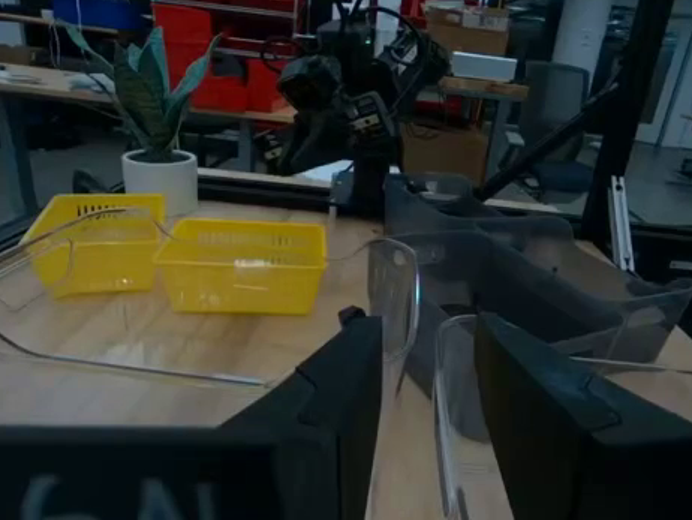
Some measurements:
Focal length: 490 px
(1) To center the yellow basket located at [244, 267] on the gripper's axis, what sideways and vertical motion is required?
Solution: left 14.3cm, down 10.2cm
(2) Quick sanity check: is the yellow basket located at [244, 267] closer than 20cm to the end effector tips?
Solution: no
